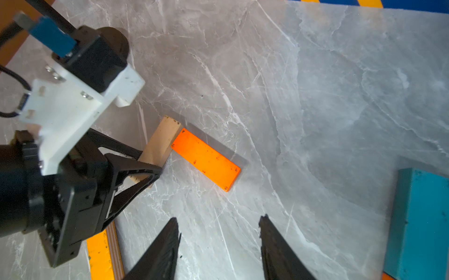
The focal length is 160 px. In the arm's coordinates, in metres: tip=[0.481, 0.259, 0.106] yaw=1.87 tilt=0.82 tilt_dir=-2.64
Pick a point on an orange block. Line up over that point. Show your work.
Orange block: pixel (215, 166)
Where the gripper would land: (236, 212)
Gap right in the image ~ -0.021 m
Gap up in the image ~ 0.046 m
Image right, in the arm's axes = (cos(yaw), sin(yaw)) = (cos(1.87), sin(1.87)) = (-0.295, 0.956)
Image up, in the arm's axes = (-sin(yaw), cos(yaw)) = (-0.956, -0.295)
Move = gap right * image right + gap up * image up = -0.021 * (-0.295, 0.956) + 0.046 * (-0.956, -0.295) = (-0.038, -0.034) m
Target = tip + move = (0.481, 0.259) + (-0.038, -0.034) = (0.443, 0.225) m
Length of the move = sqrt((-0.038)**2 + (-0.034)**2) = 0.051 m
Lined up to begin with (within 0.02 m)? 0.051 >= 0.02, so no
